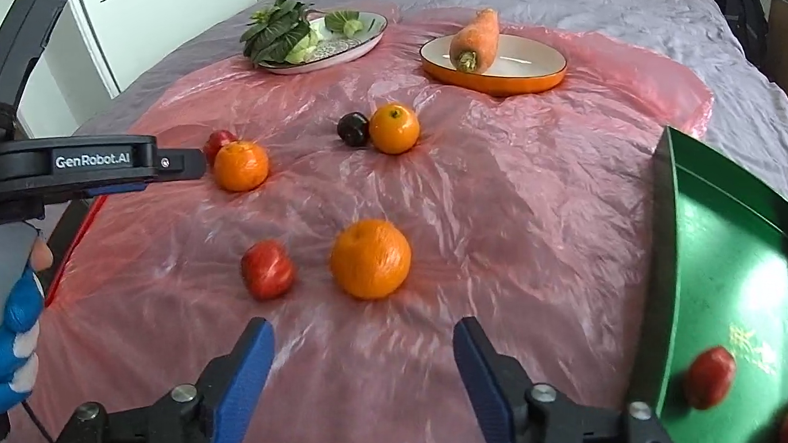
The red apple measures 31mm across.
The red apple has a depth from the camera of 193mm.
